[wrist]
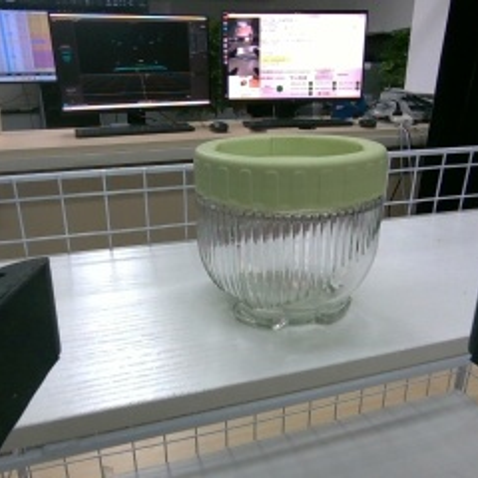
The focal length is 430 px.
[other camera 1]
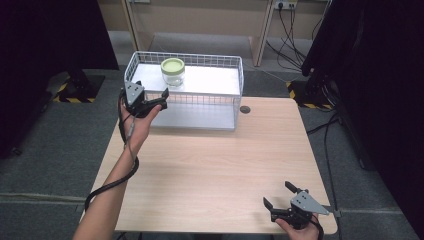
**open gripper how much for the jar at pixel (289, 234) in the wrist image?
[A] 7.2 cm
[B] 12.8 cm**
A

